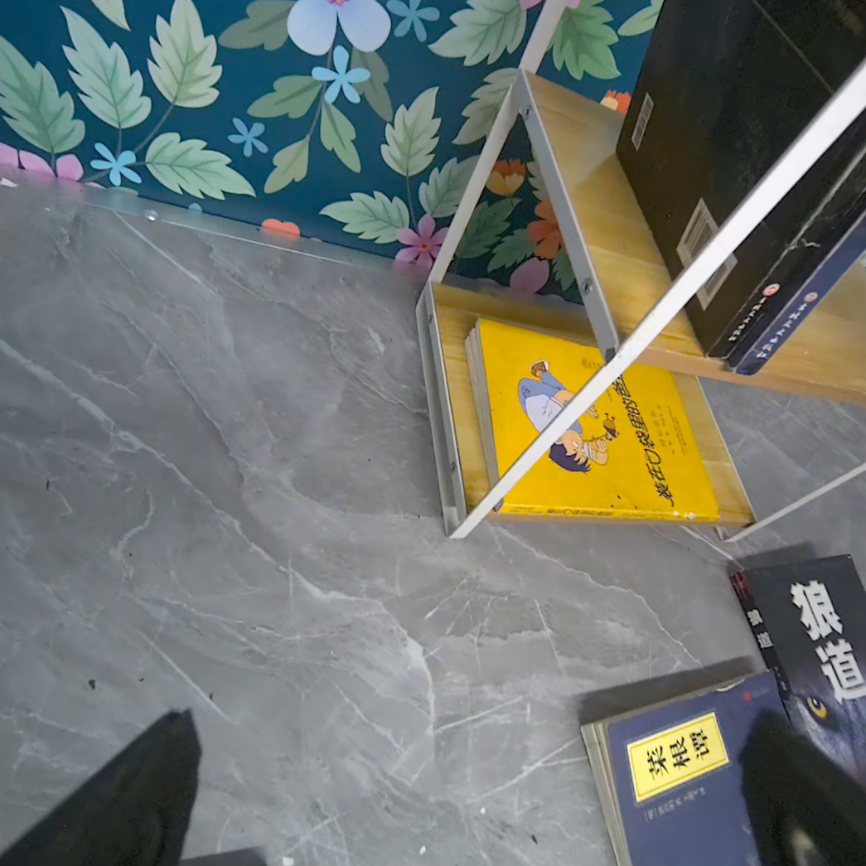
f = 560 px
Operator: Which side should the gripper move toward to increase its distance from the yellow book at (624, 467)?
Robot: left
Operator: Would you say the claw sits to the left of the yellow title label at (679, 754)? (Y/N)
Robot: Y
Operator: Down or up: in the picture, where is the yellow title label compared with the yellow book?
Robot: down
